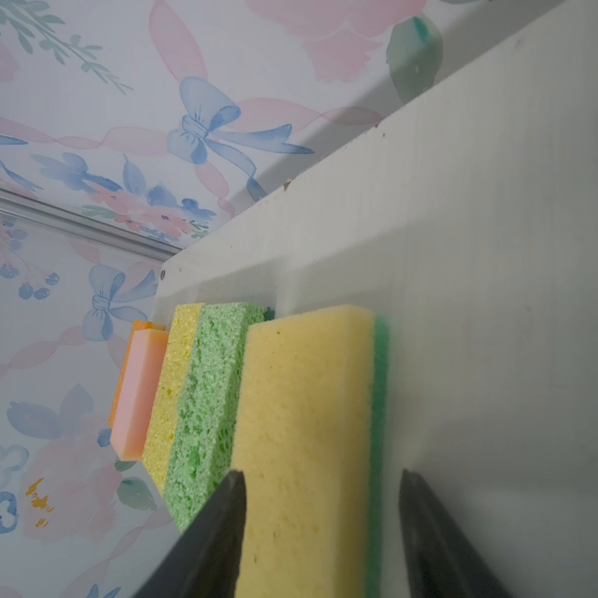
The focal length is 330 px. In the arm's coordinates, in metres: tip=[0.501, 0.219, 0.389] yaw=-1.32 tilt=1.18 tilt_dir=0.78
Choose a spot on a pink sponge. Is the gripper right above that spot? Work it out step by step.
Pink sponge: pixel (149, 341)
Where the gripper would land: (343, 489)
Offset right in the image: about -0.226 m
Offset up in the image: about 0.102 m
Image right, in the arm's axes = (cos(yaw), sin(yaw)) = (cos(-1.32), sin(-1.32)) = (0.248, -0.969)
Image up, in the arm's axes = (-sin(yaw), cos(yaw)) = (0.969, 0.248)
Move = offset right * image right + offset up * image up = -0.226 * (0.248, -0.969) + 0.102 * (0.969, 0.248) = (0.043, 0.244) m
Target = tip + move = (0.501, 0.219) + (0.043, 0.244) = (0.544, 0.463) m
Distance to move = sqrt(0.043^2 + 0.244^2) = 0.248 m
Lined up (within 0.02 m)? 0.248 >= 0.02, so no
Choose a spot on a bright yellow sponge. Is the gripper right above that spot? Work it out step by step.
Bright yellow sponge: pixel (162, 426)
Where the gripper would land: (343, 489)
Offset right in the image: about -0.189 m
Offset up in the image: about 0.034 m
Image right, in the arm's axes = (cos(yaw), sin(yaw)) = (cos(-1.32), sin(-1.32)) = (0.248, -0.969)
Image up, in the arm's axes = (-sin(yaw), cos(yaw)) = (0.969, 0.248)
Move = offset right * image right + offset up * image up = -0.189 * (0.248, -0.969) + 0.034 * (0.969, 0.248) = (-0.014, 0.192) m
Target = tip + move = (0.501, 0.219) + (-0.014, 0.192) = (0.487, 0.411) m
Distance to move = sqrt((-0.014)^2 + 0.192^2) = 0.193 m
Lined up (within 0.02 m)? 0.193 >= 0.02, so no
